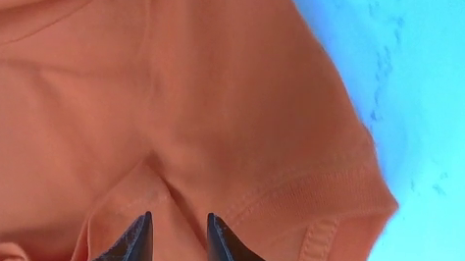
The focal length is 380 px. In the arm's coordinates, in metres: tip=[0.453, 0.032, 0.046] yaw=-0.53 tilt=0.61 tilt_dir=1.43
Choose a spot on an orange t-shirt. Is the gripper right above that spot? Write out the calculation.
Orange t-shirt: pixel (71, 85)
Going straight down, the gripper lands at: (196, 197)
Offset right in the image ≈ -0.058 m
Offset up in the image ≈ 0.050 m
Image right, in the arm's axes = (cos(yaw), sin(yaw)) = (cos(-0.53), sin(-0.53)) = (0.863, -0.506)
Image up, in the arm's axes = (-sin(yaw), cos(yaw)) = (0.506, 0.863)
Move = offset right × image right + offset up × image up = -0.058 × (0.863, -0.506) + 0.050 × (0.506, 0.863) = (-0.025, 0.072) m
New position = tip + move = (0.453, 0.032) + (-0.025, 0.072) = (0.428, 0.104) m
Distance to move = √((-0.025)² + 0.072²) = 0.076 m
Lined up (within 0.02 m)? 0.076 ≥ 0.02, so no
